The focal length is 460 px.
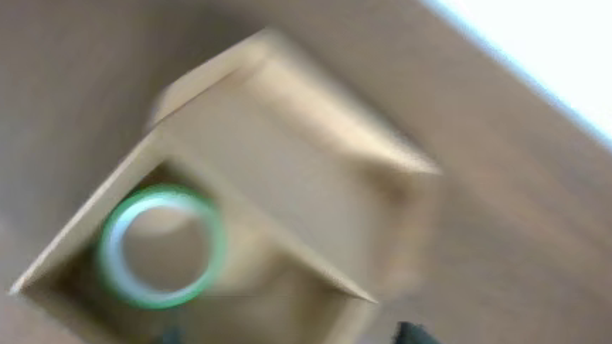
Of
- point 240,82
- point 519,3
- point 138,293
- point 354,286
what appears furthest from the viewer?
point 519,3

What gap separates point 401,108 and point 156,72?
8.91 inches

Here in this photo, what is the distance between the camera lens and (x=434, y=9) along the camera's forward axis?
1.510 ft

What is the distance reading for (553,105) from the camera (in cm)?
47.2

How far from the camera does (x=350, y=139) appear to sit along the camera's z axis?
15.90 inches

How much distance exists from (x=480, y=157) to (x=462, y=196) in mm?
43

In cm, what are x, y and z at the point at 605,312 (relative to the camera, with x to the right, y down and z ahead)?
(29.4, 13.8, 45.3)

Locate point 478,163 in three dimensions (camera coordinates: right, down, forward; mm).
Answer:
(166, -8, 447)

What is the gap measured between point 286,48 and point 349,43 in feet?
0.198

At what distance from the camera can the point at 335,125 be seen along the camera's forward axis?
0.403m

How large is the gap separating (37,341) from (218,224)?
16.9cm

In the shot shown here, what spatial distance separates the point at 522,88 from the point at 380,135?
0.183 m

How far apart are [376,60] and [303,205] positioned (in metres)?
0.186

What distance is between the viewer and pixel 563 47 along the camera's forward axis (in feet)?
1.465

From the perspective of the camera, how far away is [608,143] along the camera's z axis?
47.8 centimetres

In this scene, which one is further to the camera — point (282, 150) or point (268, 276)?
point (268, 276)

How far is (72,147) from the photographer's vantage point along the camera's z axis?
1.242 feet

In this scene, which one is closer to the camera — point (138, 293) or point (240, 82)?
point (138, 293)

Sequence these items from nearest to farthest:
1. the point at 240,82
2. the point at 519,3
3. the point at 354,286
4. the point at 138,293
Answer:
1. the point at 354,286
2. the point at 138,293
3. the point at 240,82
4. the point at 519,3

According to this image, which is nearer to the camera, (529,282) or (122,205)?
(122,205)

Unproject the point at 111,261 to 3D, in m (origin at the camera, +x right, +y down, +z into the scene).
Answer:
(-0.150, 0.069, 0.349)

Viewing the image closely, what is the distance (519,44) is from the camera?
474 millimetres

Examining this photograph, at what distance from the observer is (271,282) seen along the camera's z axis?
39.4 centimetres
